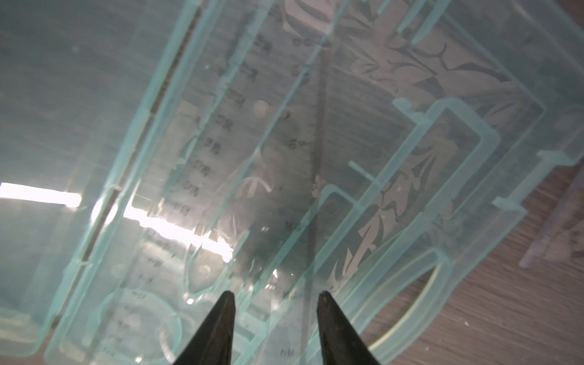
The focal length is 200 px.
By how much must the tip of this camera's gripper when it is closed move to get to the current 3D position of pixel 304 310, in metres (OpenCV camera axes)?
(0.012, 0.013, 0.016)

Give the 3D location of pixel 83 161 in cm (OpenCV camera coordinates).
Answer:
(-9.3, -1.0, 9.6)

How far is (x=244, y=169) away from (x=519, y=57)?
0.12m

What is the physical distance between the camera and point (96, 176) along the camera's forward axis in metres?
0.10

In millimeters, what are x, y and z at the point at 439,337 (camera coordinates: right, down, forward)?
(88, 80, 114)

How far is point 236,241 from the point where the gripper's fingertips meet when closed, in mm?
34

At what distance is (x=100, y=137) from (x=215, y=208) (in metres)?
0.06

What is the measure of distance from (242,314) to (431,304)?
103 millimetres

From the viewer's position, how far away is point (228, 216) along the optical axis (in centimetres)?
10.1

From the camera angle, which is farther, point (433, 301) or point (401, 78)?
point (433, 301)

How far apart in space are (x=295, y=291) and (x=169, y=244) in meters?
0.07

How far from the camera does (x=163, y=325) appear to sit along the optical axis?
0.383 ft

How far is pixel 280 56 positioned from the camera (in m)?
0.08

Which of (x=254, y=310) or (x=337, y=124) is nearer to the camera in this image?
(x=337, y=124)

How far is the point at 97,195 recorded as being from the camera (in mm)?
99

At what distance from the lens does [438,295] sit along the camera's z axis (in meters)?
0.11

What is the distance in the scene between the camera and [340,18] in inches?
3.14

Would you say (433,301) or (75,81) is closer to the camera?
(75,81)

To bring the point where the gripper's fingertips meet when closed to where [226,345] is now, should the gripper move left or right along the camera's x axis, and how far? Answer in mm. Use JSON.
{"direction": "left", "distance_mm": 20}

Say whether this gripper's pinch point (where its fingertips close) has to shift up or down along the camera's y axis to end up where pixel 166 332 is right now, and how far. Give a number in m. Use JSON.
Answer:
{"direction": "down", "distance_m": 0.029}

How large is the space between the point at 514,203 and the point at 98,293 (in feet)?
0.71

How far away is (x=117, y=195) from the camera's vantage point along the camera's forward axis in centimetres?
9.9

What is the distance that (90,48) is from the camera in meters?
0.09

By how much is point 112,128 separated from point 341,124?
0.337ft

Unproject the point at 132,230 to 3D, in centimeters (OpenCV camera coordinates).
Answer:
(-7.5, 2.2, 10.3)
